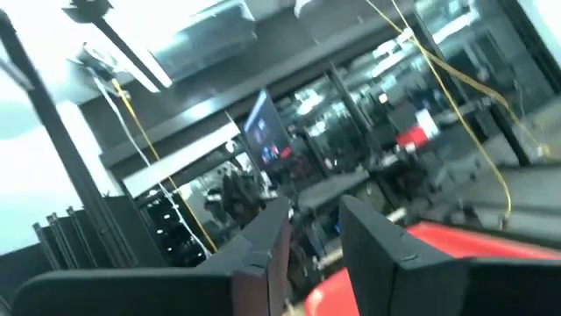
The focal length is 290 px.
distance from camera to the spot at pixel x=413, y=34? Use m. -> 3.8 metres
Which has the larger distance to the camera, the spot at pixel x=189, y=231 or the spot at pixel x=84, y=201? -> the spot at pixel x=189, y=231
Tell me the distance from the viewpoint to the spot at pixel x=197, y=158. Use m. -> 3.7 metres
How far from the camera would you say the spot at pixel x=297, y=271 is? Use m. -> 0.8 metres
